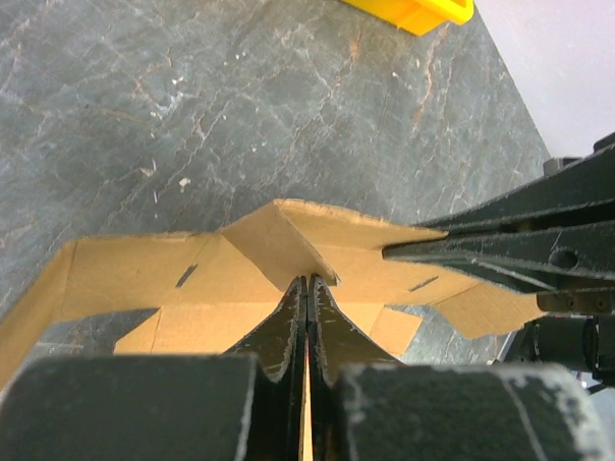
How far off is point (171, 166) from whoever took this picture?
Close to 280 mm.
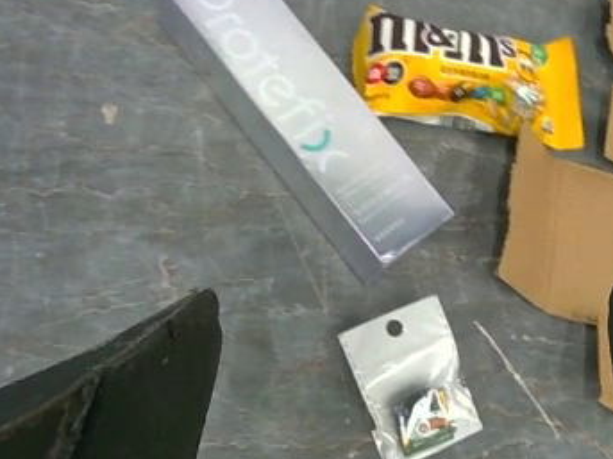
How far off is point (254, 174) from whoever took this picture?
Close to 346 mm.
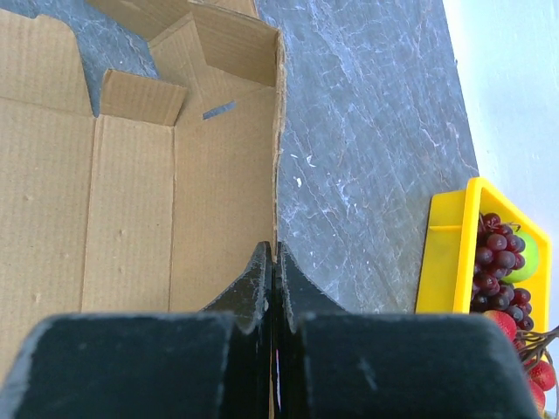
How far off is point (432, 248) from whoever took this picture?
Close to 397 mm.
